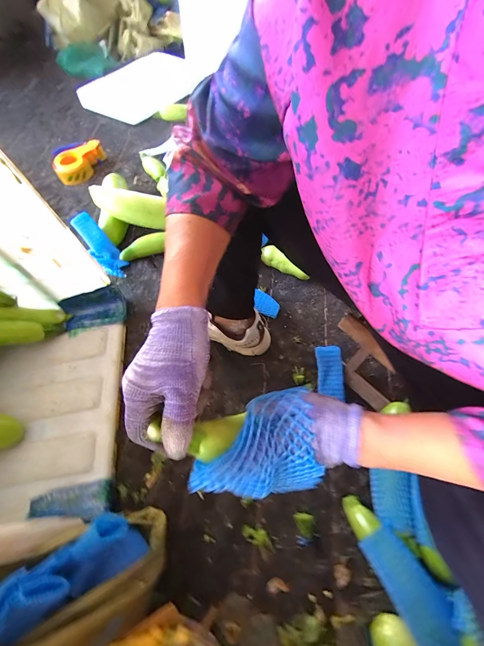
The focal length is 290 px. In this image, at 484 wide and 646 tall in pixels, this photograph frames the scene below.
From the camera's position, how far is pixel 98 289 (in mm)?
652

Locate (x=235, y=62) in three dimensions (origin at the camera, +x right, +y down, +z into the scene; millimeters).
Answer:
(-5, -196, 222)

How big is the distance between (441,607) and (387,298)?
45.9 cm

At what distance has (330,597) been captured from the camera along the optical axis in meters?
0.462

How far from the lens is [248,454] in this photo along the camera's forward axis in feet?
0.850

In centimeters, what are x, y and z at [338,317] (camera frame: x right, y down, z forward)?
(23.2, -1.3, 71.1)

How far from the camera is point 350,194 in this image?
7.61 inches

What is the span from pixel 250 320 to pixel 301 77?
45.4 centimetres

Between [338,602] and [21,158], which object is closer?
[338,602]

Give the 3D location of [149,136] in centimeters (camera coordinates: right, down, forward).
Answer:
(-32.4, -65.1, 103.1)

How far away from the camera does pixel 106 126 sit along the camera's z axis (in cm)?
105.9

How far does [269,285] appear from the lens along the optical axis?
2.469 feet

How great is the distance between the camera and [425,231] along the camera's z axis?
0.197 meters

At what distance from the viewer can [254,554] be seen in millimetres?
488

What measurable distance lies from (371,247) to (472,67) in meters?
0.103

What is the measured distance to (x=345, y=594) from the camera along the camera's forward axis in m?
0.464

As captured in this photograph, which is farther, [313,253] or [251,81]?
[313,253]

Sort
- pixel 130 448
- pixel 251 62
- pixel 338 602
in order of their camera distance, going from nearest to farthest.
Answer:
1. pixel 251 62
2. pixel 338 602
3. pixel 130 448

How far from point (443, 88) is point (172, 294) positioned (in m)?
0.223

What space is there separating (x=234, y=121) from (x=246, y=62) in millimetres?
41

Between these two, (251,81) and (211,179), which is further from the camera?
(211,179)

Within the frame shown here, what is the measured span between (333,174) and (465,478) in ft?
0.916

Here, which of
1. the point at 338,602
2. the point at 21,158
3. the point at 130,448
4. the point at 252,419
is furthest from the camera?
the point at 21,158
